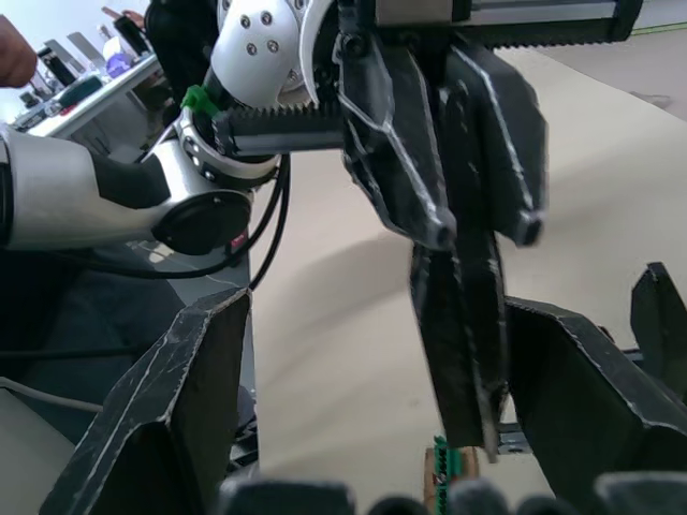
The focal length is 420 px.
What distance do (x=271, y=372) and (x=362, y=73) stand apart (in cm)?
28.3

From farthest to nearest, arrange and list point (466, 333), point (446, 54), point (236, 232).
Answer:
point (236, 232) > point (446, 54) > point (466, 333)

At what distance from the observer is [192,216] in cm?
27.5

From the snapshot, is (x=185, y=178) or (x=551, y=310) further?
(x=185, y=178)

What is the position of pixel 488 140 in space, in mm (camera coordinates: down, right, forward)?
(-21, 25, 73)

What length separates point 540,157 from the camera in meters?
0.067

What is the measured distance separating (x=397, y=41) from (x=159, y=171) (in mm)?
224

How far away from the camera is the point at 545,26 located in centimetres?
10.1

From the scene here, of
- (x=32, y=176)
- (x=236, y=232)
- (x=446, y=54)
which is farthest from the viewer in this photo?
(x=236, y=232)

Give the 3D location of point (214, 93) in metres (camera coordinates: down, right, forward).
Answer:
(-0.091, -0.073, 0.231)

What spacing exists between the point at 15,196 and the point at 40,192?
0.011 m

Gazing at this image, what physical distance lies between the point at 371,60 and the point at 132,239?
243mm

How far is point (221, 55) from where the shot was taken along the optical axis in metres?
0.205

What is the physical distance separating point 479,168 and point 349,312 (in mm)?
272

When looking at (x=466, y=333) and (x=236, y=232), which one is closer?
(x=466, y=333)

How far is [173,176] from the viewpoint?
0.269 metres

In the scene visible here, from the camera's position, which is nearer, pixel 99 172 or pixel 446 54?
pixel 446 54

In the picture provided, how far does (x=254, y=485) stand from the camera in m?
0.051

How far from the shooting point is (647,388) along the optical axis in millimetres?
61

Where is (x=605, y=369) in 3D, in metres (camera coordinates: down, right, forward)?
(0.017, 0.040, 0.063)

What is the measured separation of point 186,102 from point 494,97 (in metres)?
0.216

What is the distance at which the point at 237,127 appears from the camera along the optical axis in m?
0.127

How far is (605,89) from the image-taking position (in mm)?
387
